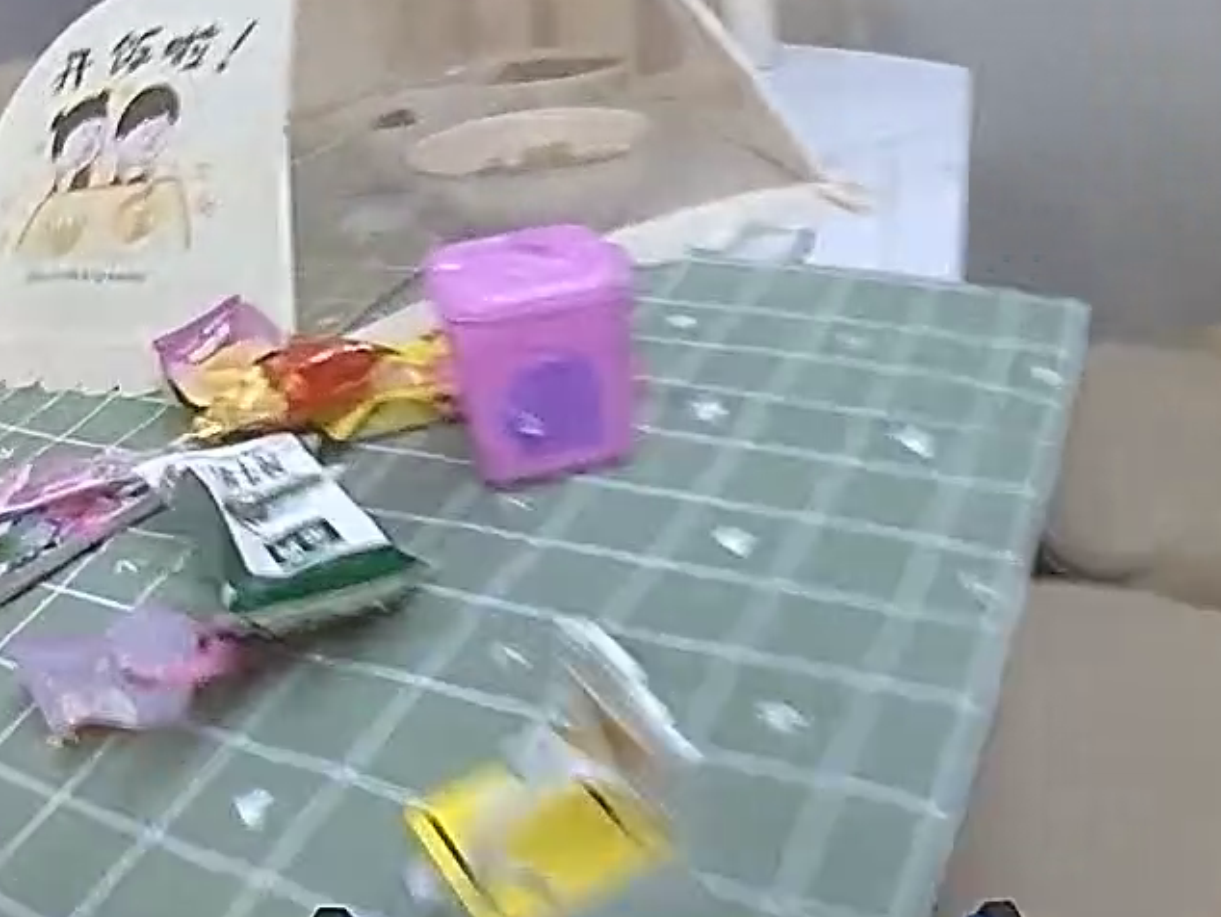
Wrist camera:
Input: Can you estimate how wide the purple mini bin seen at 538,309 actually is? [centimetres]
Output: Around 7.5 cm across.
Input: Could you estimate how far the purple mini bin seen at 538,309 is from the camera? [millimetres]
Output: Roughly 464 mm from the viewpoint.
